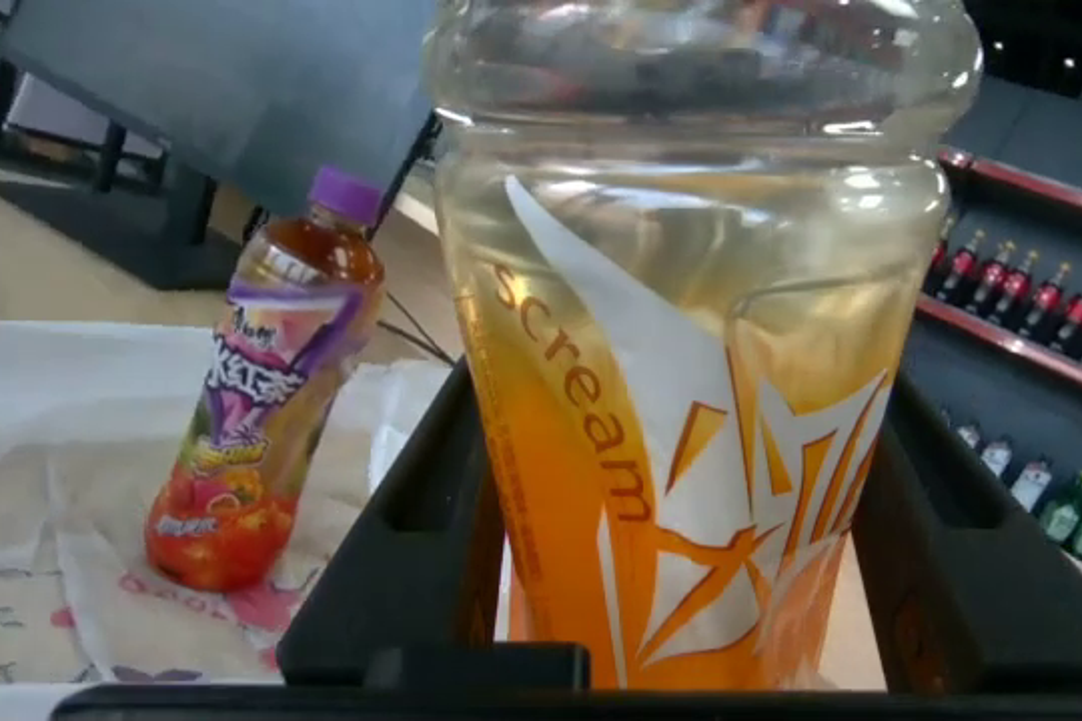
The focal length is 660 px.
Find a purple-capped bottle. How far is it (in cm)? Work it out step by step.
Pixel: (257, 441)
Endpoints: (189, 587), (352, 178)
Apparent span = sqrt((352 - 189)**2 + (587 - 178)**2) = 440 px
Actual span ~ 22.1 cm
Depth = focal length * actual span / apparent span = 660 * 22.1 / 440 = 33.2 cm
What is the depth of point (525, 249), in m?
0.068
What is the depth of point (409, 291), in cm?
78.5
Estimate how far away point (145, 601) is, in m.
0.311
